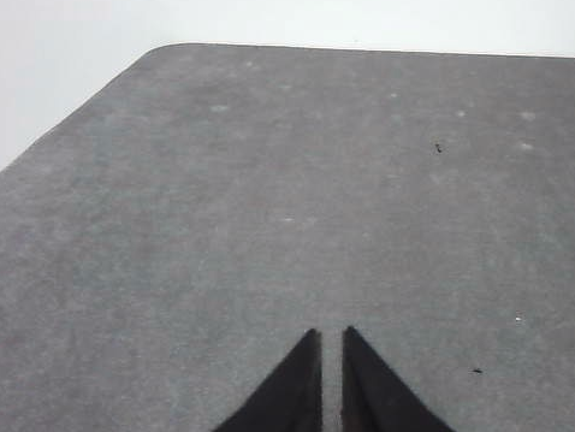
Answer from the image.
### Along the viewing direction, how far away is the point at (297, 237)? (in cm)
Approx. 35.8cm

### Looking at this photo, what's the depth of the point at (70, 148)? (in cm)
Approx. 47.6cm

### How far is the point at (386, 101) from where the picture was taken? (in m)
Approx. 0.560m

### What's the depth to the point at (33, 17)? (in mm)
Approx. 726mm

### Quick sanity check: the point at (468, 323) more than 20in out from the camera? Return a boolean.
False

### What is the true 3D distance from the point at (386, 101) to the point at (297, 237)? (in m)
Approx. 0.260m

